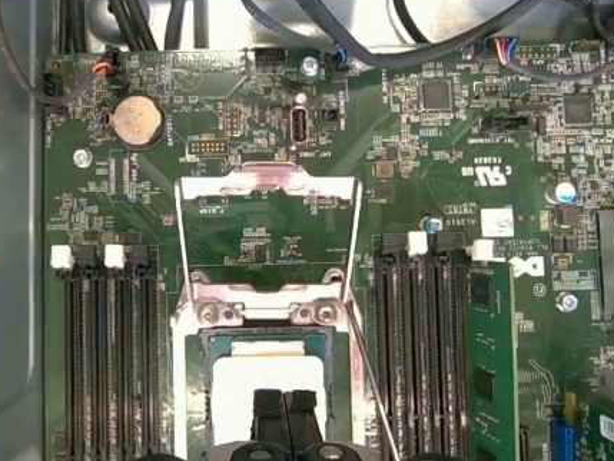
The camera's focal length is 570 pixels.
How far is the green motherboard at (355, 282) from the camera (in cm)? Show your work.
Physical size ≈ 22.5 cm
Edge pixels: (45, 282), (603, 282)
Size in pixels = 603 - 45 = 558 px
Distance = focal length × physical size / size in pixels = 570 × 22.5 / 558 = 23.0 cm
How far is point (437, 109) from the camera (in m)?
0.233
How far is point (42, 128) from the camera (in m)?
0.235
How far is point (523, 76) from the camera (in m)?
0.233
